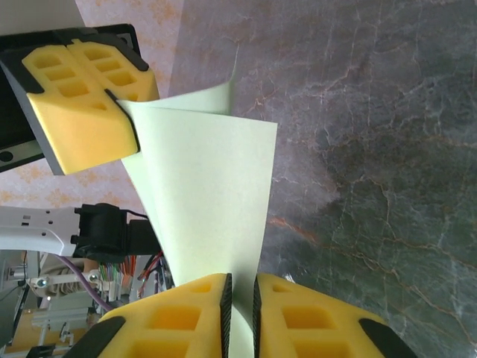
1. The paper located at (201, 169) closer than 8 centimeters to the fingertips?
Yep
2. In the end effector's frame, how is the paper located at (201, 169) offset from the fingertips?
1.3 centimeters left; 3.4 centimeters up; 1.5 centimeters forward
